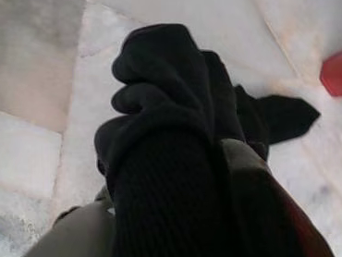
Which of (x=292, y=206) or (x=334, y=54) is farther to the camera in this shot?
(x=334, y=54)

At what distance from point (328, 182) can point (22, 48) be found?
0.572 m

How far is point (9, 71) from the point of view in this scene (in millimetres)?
624

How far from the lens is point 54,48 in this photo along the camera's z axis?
62.7 cm

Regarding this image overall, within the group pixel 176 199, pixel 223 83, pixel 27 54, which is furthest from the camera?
pixel 27 54

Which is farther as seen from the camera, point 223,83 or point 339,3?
point 339,3

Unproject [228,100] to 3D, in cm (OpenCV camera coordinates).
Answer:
(1.9, -1.0, 12.6)

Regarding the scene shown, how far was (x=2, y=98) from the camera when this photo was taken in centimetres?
62.4

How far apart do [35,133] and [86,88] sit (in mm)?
117

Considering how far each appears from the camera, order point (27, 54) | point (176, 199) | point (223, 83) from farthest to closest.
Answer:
1. point (27, 54)
2. point (223, 83)
3. point (176, 199)

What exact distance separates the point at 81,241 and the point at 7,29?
24.65 inches

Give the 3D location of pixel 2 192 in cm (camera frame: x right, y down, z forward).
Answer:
(-29.2, 10.9, 62.8)

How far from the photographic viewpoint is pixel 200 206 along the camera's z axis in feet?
0.220

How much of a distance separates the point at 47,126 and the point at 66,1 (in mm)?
218

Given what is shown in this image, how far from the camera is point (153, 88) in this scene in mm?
106

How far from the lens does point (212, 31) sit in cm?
64.2

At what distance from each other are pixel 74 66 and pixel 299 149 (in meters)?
0.411

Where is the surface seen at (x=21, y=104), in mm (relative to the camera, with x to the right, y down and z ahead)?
(-257, -41, 626)

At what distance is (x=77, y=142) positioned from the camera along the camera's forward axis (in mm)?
632

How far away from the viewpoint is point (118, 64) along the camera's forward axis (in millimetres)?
133

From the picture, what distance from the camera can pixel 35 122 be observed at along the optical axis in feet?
2.059

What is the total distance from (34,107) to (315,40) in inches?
19.49
